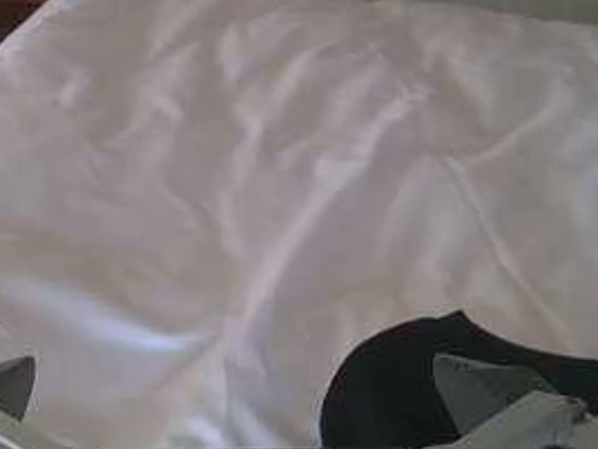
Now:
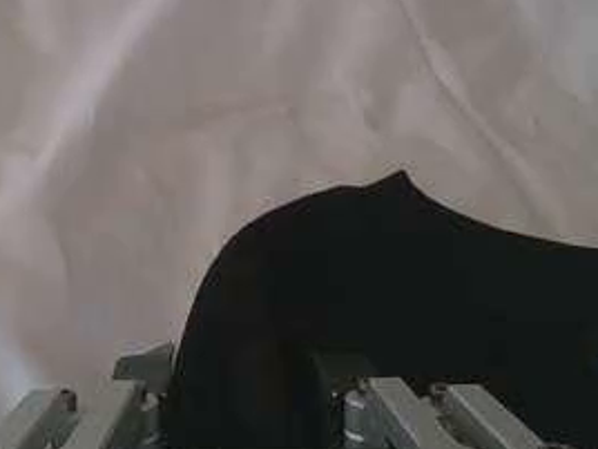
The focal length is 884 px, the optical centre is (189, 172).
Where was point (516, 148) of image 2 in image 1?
[552, 307]
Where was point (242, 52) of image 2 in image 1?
[363, 252]
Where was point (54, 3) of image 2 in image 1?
[240, 226]
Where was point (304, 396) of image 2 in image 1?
[390, 417]
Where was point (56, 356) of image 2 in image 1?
[265, 412]
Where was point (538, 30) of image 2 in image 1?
[585, 225]
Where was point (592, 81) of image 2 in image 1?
out of view
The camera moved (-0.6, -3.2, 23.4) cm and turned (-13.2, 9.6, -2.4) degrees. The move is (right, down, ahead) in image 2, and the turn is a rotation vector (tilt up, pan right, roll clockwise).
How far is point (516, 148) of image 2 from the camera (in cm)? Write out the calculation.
In image 1: (552, 307)
Lens distortion: small
With the camera's turn undone = (552, 307) rotated by (13.2, -9.6, 2.4) degrees = (384, 111)
Parallax in x = 384 - 516 = -132 px
Pixels from centre = 384 - 189 = 195 px
Depth = (focal length * move right - pixels from centre * move ahead) / parallax = (884 * (-0.6) - 195 * 23.4) / (-132) = (-530.4 - 4563) / (-132) = -5093.4 / (-132) = 38.6 cm
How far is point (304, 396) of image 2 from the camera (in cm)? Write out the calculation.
In image 1: (390, 417)
Lens distortion: small
With the camera's turn undone = (390, 417) rotated by (13.2, -9.6, 2.4) degrees = (228, 209)
Parallax in y = 209 - 396 = -187 px
Pixels from centre = 209 - 172 = 37 px
Depth = (focal length * move down - pixels from centre * move ahead) / parallax = (884 * (-3.2) - 37 * 23.4) / (-187) = (-2828.8 - 865.8) / (-187) = -3694.6 / (-187) = 19.8 cm
